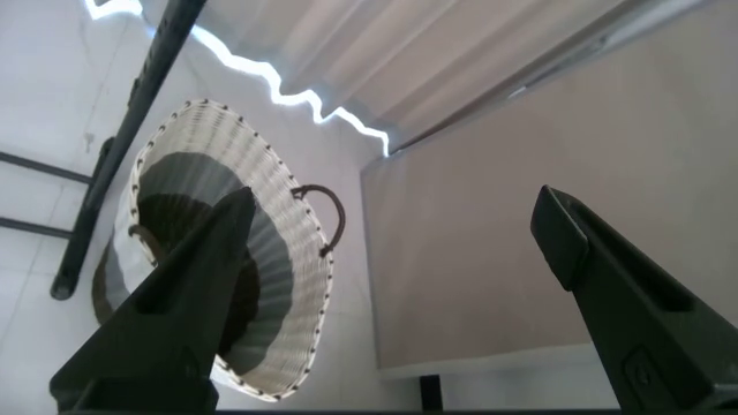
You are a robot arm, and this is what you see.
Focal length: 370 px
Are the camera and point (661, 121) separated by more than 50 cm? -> Yes.
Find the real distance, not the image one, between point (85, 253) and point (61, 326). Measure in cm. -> About 15.5 cm.
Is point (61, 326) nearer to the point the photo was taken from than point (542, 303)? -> Yes.
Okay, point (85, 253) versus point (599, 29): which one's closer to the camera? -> Point (85, 253).
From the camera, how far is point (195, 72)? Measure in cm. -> About 118.5 cm.
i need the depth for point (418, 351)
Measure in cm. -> About 116.5 cm.
